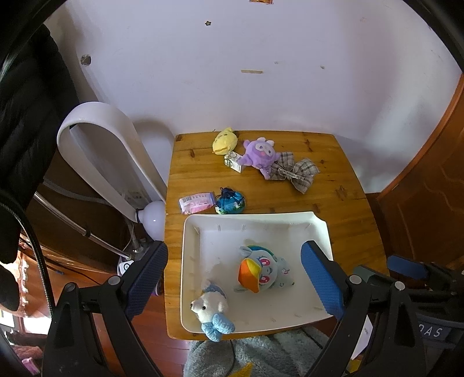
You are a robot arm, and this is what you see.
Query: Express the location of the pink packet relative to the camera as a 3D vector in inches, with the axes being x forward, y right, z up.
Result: (16.8, -3.2, -0.8)
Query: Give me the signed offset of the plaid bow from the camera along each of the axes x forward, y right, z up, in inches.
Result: (19.0, 7.1, 2.5)
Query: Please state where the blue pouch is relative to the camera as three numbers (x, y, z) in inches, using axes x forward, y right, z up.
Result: (16.3, 0.0, -0.8)
